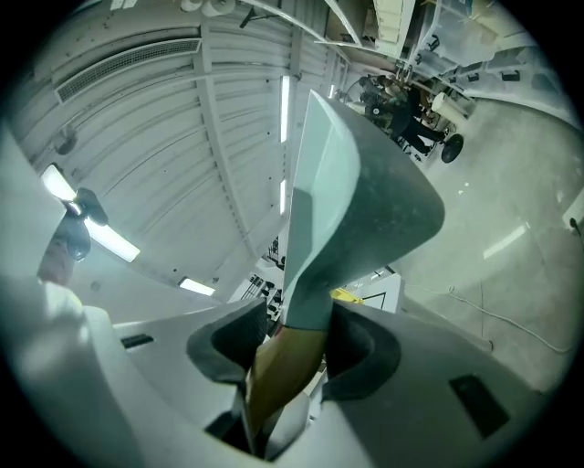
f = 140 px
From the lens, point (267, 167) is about 3.1 meters away.
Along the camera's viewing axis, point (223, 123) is 1.6 meters out.
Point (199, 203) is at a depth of 1.9 meters.
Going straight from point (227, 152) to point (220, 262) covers 2.5 meters.
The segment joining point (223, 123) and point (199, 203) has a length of 1.2 meters.
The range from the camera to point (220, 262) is 3.2 meters.
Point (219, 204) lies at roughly 2.3 meters from the camera.
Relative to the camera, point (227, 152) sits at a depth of 1.9 meters.
